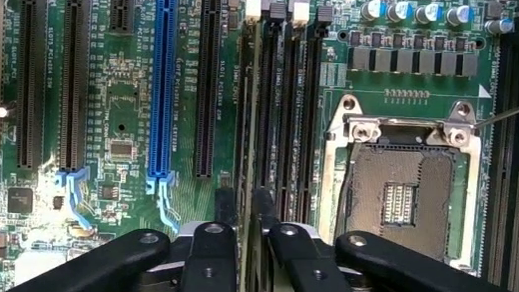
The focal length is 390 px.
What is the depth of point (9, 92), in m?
0.182
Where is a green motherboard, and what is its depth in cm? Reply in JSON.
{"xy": [123, 135], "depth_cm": 18.4}
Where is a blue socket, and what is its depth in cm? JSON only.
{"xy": [161, 75], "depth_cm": 17.5}
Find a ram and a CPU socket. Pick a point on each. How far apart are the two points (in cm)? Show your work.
Ram: at (248, 135), depth ≈ 18.3 cm
CPU socket: at (402, 189), depth ≈ 18.5 cm
Difference in the image plane ≈ 7.8 cm
Depth difference = 18.5 - 18.3 = 0.2 cm
Distance = √(difference in the image plane² + depth difference²) = √(7.8² + 0.2²) = 7.8 cm
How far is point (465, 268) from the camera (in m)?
0.187
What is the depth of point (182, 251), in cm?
10.4
